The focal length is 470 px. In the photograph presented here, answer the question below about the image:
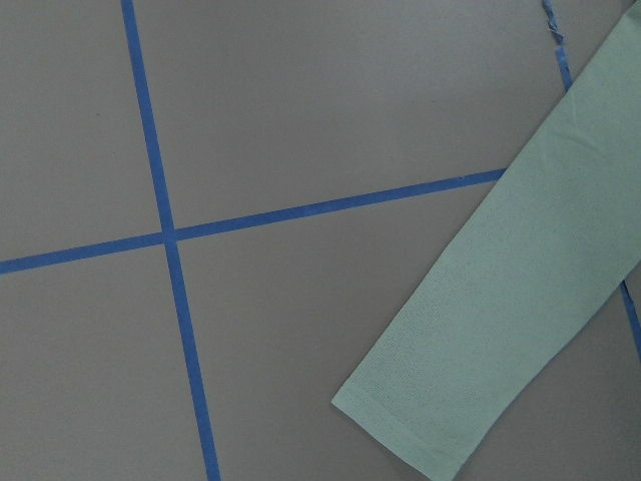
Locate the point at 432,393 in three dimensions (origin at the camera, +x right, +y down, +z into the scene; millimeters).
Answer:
(96, 129, 401)

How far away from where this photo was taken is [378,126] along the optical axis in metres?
0.424

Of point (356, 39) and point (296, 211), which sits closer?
point (296, 211)

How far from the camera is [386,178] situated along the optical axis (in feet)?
1.376

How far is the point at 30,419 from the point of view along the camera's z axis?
0.355m

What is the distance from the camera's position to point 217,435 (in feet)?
1.223

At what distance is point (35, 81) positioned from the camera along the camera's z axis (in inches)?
15.17

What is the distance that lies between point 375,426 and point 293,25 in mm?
360

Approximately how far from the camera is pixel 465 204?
427 millimetres

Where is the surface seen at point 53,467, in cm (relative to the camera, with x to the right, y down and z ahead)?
(-20.4, 17.1, 35.3)

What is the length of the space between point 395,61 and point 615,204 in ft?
0.831

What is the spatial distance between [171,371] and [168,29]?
29.2 cm

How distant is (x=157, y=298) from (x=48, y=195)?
0.121m

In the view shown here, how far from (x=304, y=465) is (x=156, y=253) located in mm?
212

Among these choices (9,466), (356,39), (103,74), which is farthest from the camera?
(356,39)

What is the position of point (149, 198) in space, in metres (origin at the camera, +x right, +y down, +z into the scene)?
(-0.142, -0.037, 0.388)

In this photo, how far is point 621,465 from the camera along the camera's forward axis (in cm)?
41.8

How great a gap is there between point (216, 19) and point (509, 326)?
1.242 feet

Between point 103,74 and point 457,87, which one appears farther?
point 457,87

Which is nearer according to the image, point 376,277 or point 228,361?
point 228,361

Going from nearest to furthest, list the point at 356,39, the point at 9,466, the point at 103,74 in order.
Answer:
the point at 9,466 < the point at 103,74 < the point at 356,39

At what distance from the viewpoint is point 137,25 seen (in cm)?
40.4

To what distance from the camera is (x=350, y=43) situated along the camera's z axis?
1.412 feet
